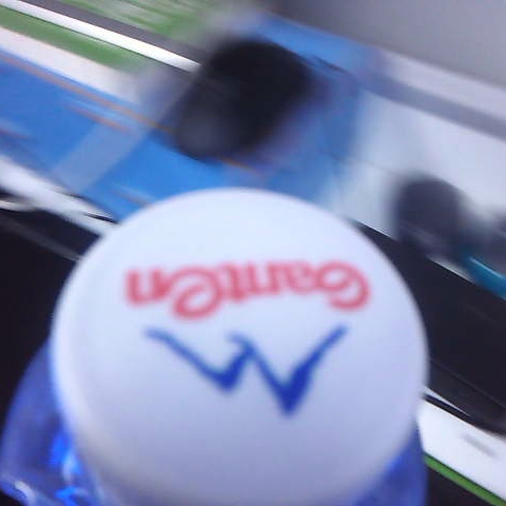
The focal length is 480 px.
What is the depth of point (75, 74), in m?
0.338
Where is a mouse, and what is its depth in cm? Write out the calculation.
Location: (242, 92)
Edges: (201, 65), (270, 133)
Apparent size = √((270 - 201)² + (133 - 65)²) = 97 px
Real size ≈ 6.0 cm
Distance = focal length × real size / apparent size = 480 × 6.0 / 97 = 29.7 cm
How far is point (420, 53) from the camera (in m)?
0.404
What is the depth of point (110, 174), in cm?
36.4
